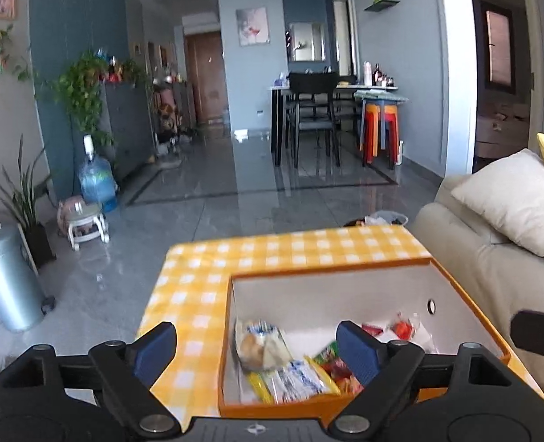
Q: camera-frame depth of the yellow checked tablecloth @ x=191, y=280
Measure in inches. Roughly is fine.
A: I'd say 25 in.
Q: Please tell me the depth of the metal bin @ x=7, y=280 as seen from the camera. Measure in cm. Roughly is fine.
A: Roughly 98 cm.
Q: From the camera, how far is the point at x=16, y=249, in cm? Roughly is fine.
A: Around 102 cm.
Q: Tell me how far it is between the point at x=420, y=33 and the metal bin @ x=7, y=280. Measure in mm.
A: roughly 3113 mm
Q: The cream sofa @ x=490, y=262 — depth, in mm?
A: I'd say 669 mm.
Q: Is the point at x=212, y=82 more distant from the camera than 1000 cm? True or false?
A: false
